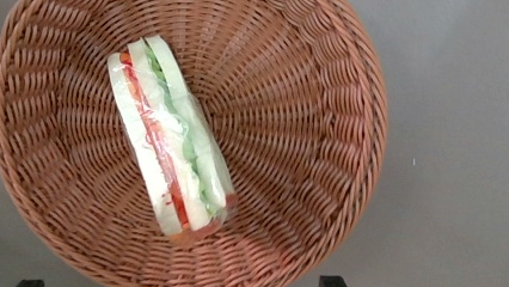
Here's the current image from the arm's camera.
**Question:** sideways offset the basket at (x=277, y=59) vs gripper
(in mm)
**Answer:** 63 mm to the right

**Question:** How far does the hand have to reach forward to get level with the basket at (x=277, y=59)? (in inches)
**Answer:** 8.4 in

